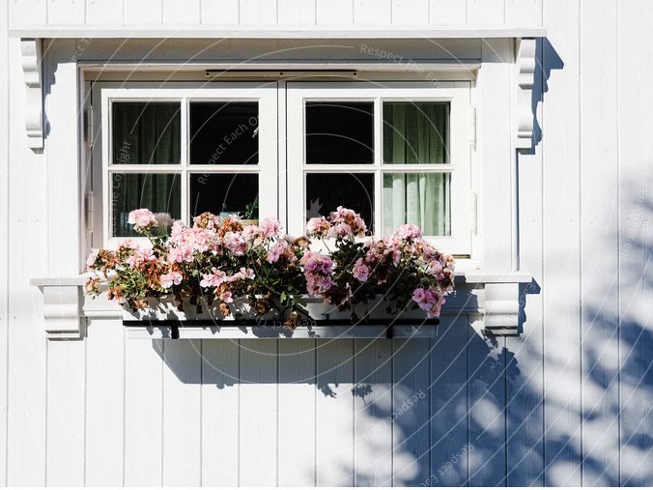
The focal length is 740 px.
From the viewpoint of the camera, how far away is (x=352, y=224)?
111 inches

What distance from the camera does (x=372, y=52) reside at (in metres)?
3.02

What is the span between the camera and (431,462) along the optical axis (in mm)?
3090

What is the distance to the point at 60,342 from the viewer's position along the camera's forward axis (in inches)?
119

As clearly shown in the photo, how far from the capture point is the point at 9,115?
300 centimetres

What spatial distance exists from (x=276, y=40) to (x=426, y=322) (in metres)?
1.27

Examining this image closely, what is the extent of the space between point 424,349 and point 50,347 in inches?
60.4

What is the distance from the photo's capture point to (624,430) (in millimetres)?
3131

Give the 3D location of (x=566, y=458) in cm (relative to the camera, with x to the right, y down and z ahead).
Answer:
(101, 90, 313)

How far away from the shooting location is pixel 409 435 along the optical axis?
309 centimetres

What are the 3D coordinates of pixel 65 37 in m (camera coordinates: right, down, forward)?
(-1.02, -0.81, 2.87)

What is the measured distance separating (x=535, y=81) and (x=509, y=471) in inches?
63.8

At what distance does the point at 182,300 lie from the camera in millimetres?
2768

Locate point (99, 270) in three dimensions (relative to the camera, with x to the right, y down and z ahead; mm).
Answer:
(-864, 95, 2801)

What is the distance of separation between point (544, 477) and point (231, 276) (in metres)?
1.58

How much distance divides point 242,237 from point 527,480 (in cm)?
158

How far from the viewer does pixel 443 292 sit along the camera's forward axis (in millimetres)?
2794

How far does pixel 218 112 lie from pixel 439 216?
3.36ft
